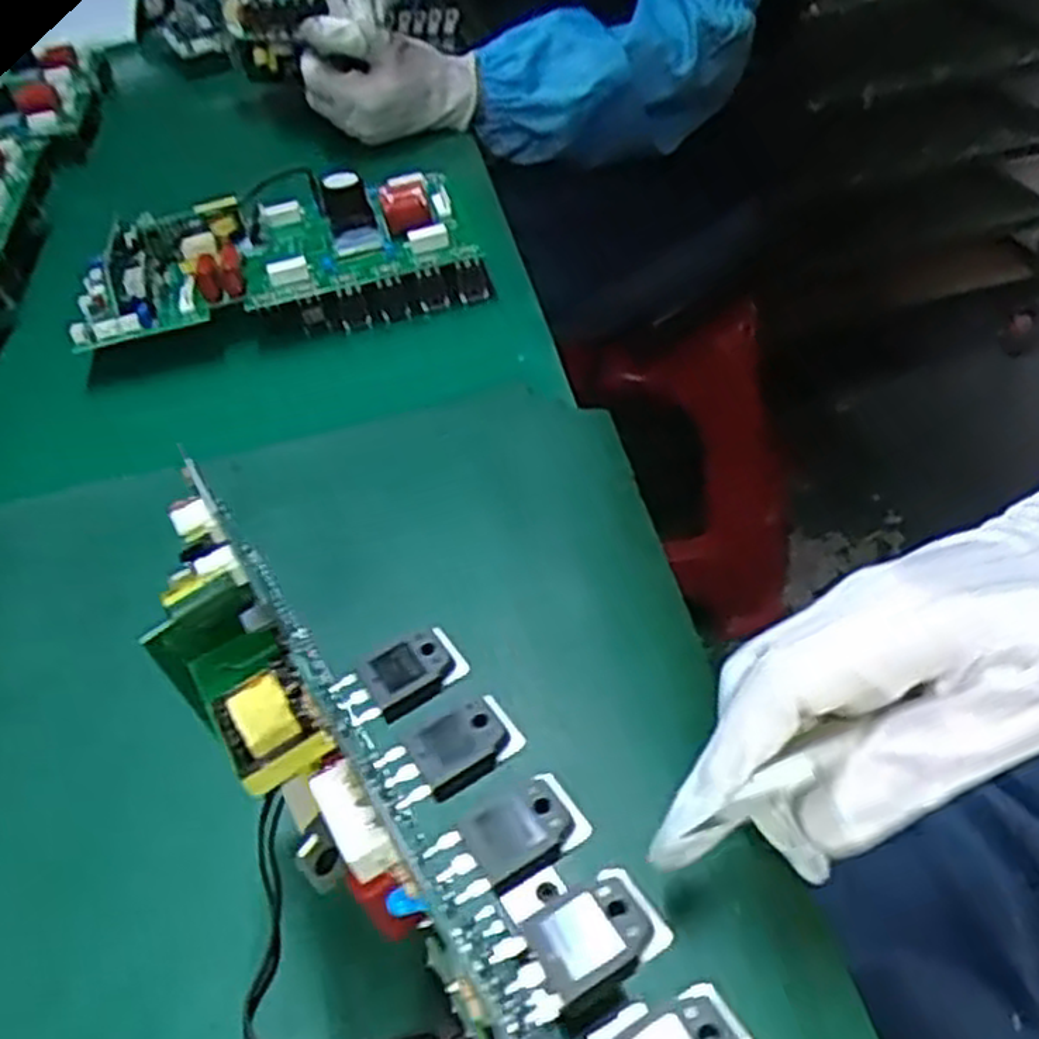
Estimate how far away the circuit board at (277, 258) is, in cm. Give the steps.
Opposite edges: (67, 330), (485, 266)
Real size ≈ 24.4 cm
Apparent size = √((485 - 67)² + (330 - 266)²) = 423 px
Focal length ≈ 1000 px
Distance = focal length × real size / apparent size = 1000 × 24.4 / 423 = 57.7 cm
